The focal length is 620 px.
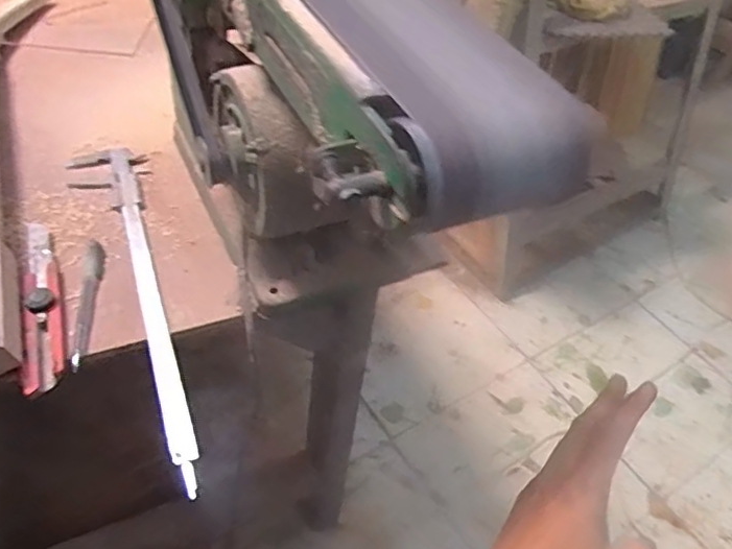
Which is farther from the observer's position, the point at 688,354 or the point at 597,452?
the point at 688,354

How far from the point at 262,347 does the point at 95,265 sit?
2.402 ft

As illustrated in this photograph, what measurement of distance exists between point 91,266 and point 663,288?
1.507 metres

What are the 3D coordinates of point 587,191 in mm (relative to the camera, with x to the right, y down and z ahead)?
(575, -215, 1602)

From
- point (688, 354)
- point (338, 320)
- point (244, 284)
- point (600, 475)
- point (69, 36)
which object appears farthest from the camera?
point (688, 354)

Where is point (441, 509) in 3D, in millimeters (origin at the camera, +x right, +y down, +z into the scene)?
(142, 445, 1173)

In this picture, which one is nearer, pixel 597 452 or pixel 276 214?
pixel 597 452

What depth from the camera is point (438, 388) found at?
139.6cm

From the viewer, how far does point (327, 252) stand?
57.5cm

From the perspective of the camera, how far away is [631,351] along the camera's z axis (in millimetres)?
1498

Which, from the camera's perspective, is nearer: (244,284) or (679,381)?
(244,284)

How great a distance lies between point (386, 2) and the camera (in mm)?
405

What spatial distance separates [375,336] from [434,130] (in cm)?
117.3

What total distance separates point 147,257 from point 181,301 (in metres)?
0.069

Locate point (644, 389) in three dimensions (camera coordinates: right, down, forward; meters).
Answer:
(0.190, 0.078, 0.418)

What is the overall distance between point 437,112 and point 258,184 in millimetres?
210

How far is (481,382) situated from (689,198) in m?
0.962

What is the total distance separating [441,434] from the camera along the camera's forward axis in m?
1.295

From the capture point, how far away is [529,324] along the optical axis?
153.7 centimetres

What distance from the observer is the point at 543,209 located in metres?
1.553

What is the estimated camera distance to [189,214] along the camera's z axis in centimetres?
64.1

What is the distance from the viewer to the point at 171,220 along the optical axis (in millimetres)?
635

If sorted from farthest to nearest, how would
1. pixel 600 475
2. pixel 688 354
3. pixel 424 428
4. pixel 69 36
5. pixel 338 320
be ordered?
pixel 688 354, pixel 424 428, pixel 69 36, pixel 338 320, pixel 600 475
